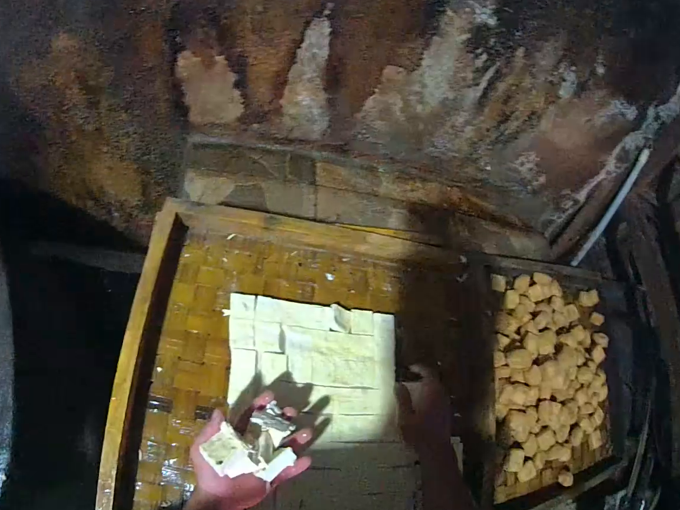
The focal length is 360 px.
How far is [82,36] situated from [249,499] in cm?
91.9

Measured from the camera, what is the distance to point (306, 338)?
549 mm

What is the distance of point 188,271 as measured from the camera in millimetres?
553

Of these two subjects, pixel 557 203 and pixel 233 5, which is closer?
pixel 233 5

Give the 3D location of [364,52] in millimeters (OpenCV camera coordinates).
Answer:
(68, -424, 680)

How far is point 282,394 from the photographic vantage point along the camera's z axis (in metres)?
0.500

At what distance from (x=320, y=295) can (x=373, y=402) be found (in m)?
0.197

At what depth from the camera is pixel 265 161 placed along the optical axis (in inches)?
34.55

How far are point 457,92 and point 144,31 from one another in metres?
0.721

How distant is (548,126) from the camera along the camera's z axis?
874mm

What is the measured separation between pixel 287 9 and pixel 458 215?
2.253ft

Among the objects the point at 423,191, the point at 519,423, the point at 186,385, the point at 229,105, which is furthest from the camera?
the point at 423,191

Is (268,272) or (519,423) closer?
(268,272)

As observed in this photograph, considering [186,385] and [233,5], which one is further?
[233,5]

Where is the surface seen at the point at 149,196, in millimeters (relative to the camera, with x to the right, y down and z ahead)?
(-600, -190, 1025)

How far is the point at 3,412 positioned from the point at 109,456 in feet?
1.043

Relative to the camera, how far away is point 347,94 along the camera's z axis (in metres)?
0.779

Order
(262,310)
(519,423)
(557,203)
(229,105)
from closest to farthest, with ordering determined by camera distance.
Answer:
1. (262,310)
2. (519,423)
3. (229,105)
4. (557,203)

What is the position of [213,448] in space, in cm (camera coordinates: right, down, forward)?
(-13.0, 21.5, 34.0)

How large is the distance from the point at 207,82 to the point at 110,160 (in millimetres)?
419

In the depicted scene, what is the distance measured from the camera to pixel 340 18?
60.8 cm

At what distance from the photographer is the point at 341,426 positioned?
0.511 m

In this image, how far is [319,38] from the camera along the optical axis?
25.34 inches
